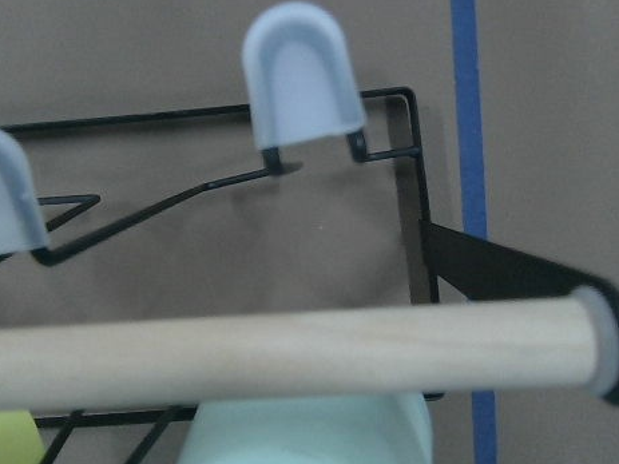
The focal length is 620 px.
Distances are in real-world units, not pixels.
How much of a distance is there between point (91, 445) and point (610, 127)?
270mm

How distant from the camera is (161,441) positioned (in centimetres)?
28.2

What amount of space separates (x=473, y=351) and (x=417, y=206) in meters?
0.178

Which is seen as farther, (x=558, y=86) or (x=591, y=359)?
(x=558, y=86)

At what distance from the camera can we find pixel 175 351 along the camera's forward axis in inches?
3.92

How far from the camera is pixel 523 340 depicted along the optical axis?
0.099m

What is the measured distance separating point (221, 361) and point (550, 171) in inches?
8.45

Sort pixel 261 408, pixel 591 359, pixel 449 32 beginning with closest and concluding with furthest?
pixel 591 359, pixel 261 408, pixel 449 32

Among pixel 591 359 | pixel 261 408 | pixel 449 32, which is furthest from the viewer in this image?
pixel 449 32

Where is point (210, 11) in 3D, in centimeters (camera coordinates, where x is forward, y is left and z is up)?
(26.8, 4.3, 9.6)

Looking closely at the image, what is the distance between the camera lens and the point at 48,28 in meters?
0.269

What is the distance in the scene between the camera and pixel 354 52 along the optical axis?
0.269 metres

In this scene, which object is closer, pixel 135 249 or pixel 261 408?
pixel 261 408

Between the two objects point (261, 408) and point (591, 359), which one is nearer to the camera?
point (591, 359)

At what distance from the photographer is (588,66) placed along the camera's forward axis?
27.0cm

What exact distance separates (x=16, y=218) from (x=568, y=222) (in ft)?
0.753

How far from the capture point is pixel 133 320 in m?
0.276

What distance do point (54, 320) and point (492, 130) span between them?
212mm

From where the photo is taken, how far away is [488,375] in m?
0.100

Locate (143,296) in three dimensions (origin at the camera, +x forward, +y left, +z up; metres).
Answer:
(0.275, 0.075, -0.029)

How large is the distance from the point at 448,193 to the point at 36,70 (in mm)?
190

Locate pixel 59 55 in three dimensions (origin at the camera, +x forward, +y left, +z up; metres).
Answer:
(0.270, 0.111, 0.079)

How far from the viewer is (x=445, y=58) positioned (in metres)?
0.270
